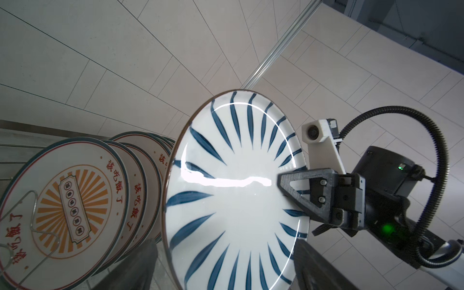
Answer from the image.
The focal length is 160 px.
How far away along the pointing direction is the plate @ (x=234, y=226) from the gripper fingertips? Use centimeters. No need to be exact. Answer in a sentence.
Depth-wise, along the approach, the plate @ (x=234, y=226) lies in front of the fingers by 5 cm.
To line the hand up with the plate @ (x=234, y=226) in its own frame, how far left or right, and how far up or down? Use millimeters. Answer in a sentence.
The alignment correction needed for the plate @ (x=234, y=226) in gripper coordinates is 11 mm to the right and 37 mm down.
